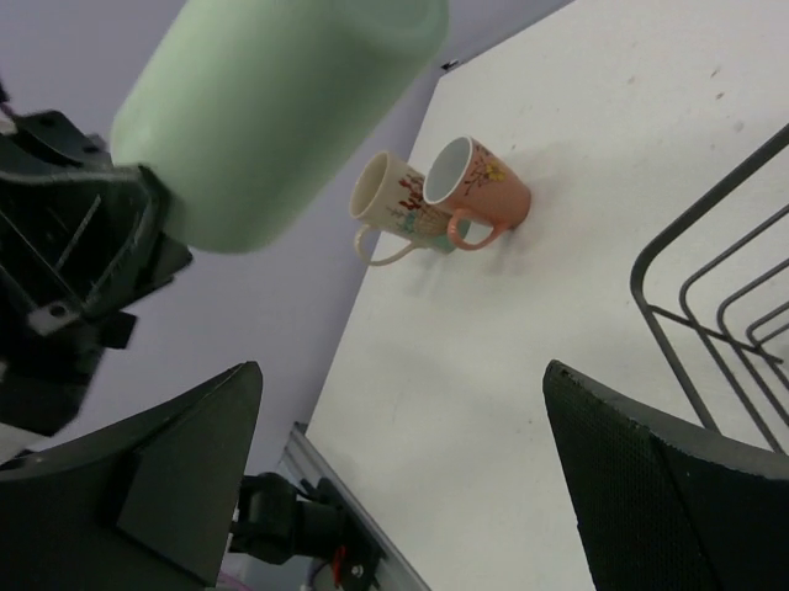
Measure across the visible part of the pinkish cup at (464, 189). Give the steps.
Real size ≈ 11.1 cm
Opposite edges: (435, 160), (505, 230)
Apparent size = √((505 − 435)² + (230 − 160)²) = 99 px
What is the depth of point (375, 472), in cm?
62.0
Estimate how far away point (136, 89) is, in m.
0.177
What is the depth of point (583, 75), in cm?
54.3
